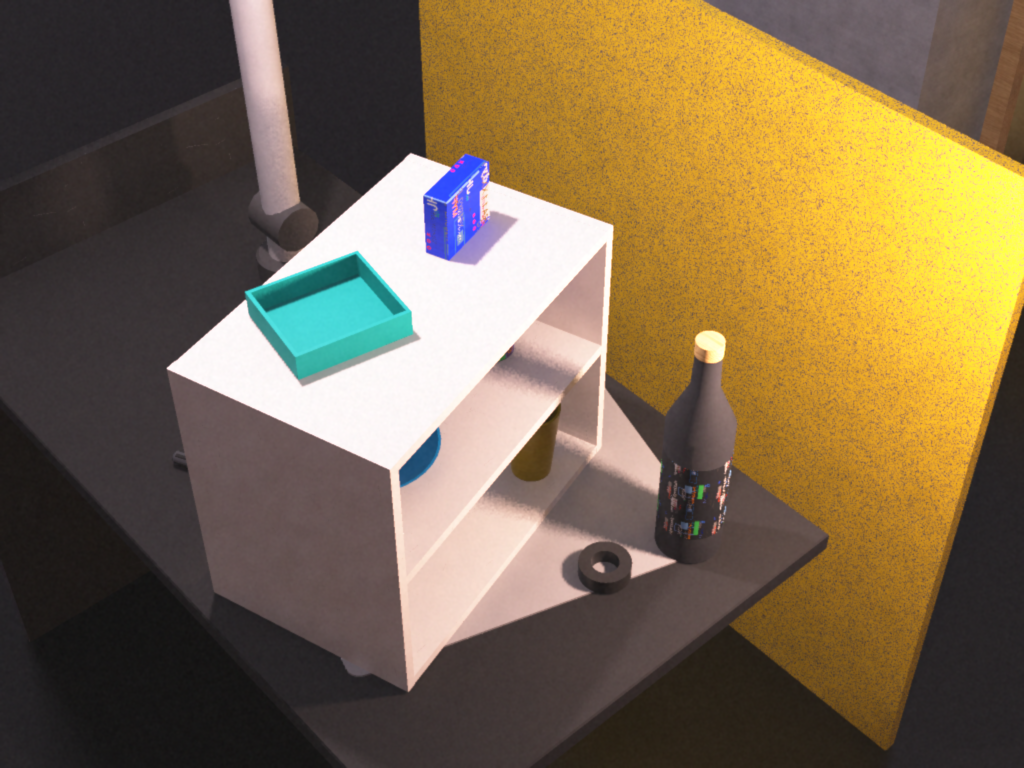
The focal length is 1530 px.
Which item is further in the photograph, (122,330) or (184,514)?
(122,330)

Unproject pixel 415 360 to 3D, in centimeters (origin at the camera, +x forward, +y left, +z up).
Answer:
(147.6, 9.3, 2.3)

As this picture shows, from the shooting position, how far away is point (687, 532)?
1.692m

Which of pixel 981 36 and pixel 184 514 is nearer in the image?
pixel 184 514

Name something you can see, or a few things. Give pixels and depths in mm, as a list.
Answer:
- box (456, 207): 1559 mm

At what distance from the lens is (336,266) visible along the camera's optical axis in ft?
5.073

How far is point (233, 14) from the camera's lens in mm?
1825

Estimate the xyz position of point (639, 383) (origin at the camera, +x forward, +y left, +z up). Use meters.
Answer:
(2.417, -0.201, 0.001)

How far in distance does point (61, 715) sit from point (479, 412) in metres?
1.133

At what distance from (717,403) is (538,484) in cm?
29.6

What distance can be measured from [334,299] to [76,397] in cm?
54.8

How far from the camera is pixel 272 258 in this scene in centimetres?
207.8

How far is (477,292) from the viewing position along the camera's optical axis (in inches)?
61.06

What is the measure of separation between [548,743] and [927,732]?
1051mm

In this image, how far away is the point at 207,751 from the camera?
7.778 ft

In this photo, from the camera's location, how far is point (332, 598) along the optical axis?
1.566 meters

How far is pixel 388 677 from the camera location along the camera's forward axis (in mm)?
1603

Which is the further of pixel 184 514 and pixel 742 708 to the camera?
pixel 742 708
